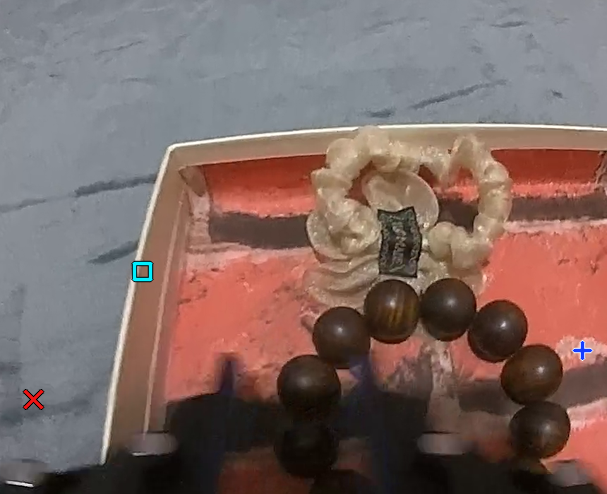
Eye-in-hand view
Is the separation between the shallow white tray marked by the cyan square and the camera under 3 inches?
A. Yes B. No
B

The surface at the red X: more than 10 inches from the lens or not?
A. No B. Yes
A

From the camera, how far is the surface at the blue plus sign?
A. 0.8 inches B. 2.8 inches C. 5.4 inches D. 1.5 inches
C

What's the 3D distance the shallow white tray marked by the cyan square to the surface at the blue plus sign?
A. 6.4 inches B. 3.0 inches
A

